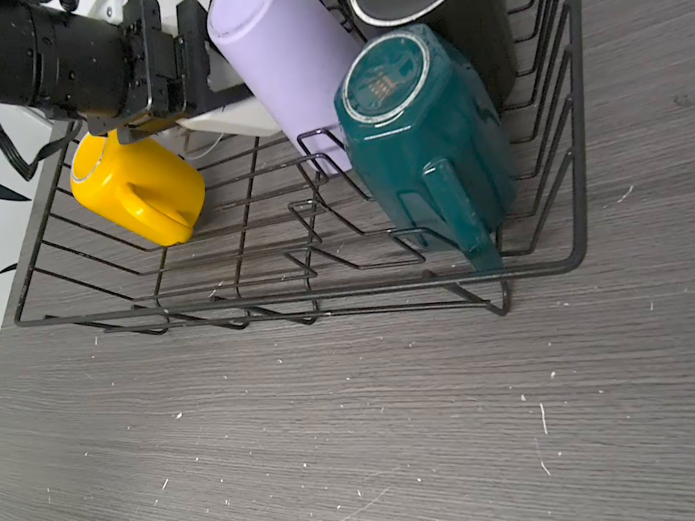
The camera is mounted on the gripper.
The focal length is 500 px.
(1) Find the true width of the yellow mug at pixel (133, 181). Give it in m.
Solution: About 0.075 metres
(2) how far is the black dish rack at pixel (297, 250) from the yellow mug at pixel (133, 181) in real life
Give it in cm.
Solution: About 14.7 centimetres
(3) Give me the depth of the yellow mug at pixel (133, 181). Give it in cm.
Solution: About 42.1 centimetres
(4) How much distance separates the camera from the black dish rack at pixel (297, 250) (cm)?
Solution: About 42.8 centimetres
